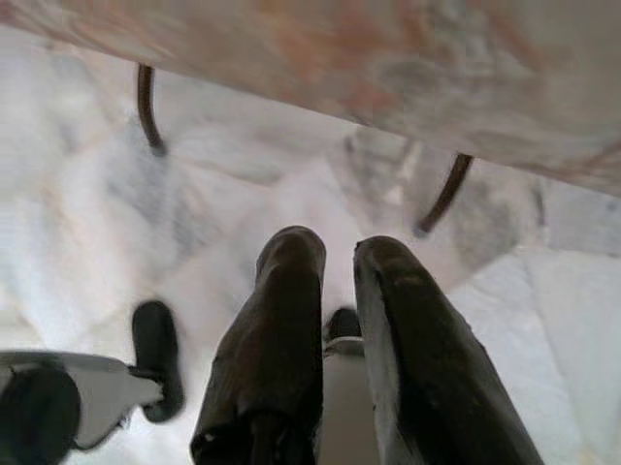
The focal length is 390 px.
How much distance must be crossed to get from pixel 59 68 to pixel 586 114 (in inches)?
31.69

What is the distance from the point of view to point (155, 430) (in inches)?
25.86

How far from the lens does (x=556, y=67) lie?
213mm

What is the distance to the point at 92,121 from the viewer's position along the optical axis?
69.6 cm

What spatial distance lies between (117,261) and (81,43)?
398 millimetres

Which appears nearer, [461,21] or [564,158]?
[461,21]

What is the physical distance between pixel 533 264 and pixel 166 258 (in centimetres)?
61.4

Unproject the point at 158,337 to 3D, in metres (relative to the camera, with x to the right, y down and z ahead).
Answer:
(-0.241, 0.183, 0.629)

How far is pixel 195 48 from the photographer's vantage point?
321 millimetres

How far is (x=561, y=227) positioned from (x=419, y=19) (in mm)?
562

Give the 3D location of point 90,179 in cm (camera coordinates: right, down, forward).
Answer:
(-38.4, -8.0, 69.1)

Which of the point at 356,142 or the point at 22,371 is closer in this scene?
the point at 22,371

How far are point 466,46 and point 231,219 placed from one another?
0.512 m

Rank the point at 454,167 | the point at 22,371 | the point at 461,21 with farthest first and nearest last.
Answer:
the point at 454,167 > the point at 22,371 > the point at 461,21

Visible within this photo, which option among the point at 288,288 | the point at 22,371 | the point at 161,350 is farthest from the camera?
the point at 161,350

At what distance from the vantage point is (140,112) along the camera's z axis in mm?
583

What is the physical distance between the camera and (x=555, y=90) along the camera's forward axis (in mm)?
233

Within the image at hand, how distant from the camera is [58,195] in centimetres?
69.4

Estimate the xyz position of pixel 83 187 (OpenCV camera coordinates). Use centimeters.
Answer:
(-39.7, -6.6, 69.1)

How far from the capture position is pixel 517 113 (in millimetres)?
273

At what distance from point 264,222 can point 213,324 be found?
19.3 centimetres

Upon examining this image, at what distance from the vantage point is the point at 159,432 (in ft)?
2.152
